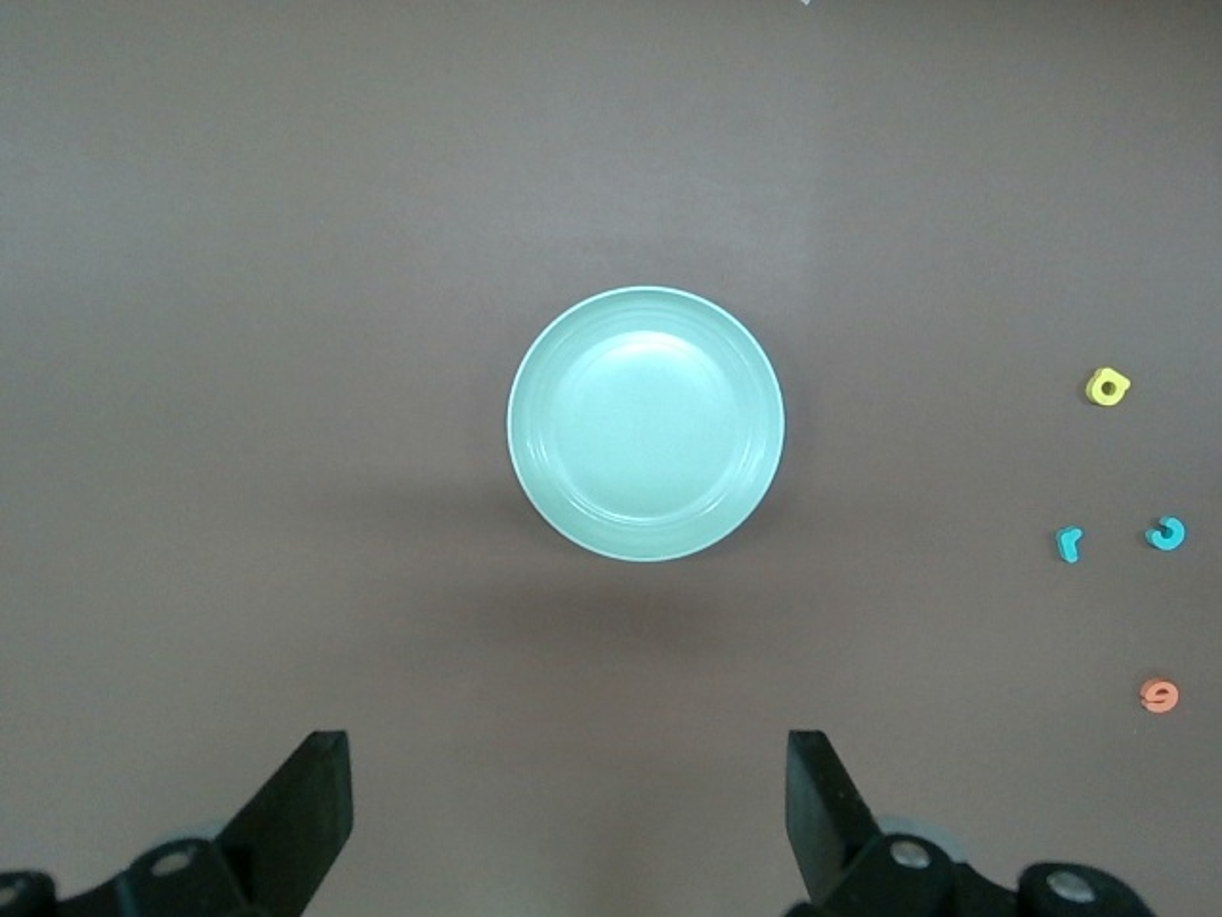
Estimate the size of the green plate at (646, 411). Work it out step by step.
Real size ≈ 19.6 cm
Edges: (508, 424), (783, 424)
Apparent size = 783 - 508 = 275 px
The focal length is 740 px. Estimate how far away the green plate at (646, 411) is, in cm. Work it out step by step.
Depth = focal length * real size / apparent size = 740 * 19.6 / 275 = 52.7 cm
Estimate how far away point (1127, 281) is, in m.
0.535
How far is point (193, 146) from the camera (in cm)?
52.1
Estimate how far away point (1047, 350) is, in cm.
54.3
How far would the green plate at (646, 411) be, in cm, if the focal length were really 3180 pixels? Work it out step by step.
Depth = focal length * real size / apparent size = 3180 * 19.6 / 275 = 226.6 cm
